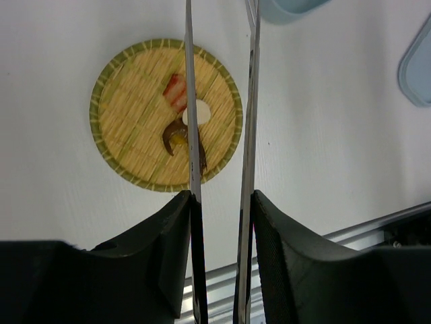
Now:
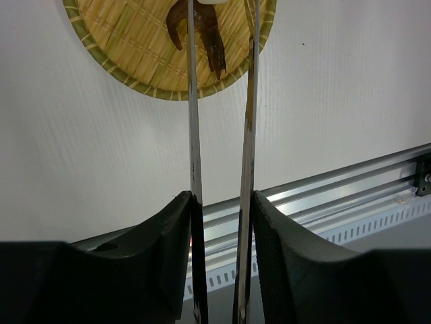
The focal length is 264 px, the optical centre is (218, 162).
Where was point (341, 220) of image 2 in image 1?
hidden
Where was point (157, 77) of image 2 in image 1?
[155, 175]
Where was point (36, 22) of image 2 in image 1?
[71, 142]
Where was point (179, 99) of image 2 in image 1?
[171, 191]
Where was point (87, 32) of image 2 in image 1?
[106, 148]
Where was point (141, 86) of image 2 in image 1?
[143, 182]
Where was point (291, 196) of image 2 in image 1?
hidden
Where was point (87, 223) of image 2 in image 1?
hidden
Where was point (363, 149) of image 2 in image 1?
[332, 221]
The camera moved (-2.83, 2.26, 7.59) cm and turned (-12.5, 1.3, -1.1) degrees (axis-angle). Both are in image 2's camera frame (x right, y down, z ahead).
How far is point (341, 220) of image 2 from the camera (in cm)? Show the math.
Same point in image 1: hidden, so can't triangulate
Depth ≈ 39.6 cm
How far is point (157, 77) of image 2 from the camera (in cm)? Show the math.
Same point in image 1: (155, 175)
Lens distortion: small
With the camera's turn undone = (155, 175) rotated by (12.5, -1.3, 1.1) degrees = (148, 116)
Shift in y = 116 − 77 = 39 px
Pixels from centre = 116 − 162 = -46 px
Depth = (focal length × move down − pixels from centre × move ahead) ÷ shift = (264 × 2.26 − (-46) × 7.59) ÷ 39 = (596.64 − (-349.14)) ÷ 39 = 945.78 ÷ 39 = 24.3 cm
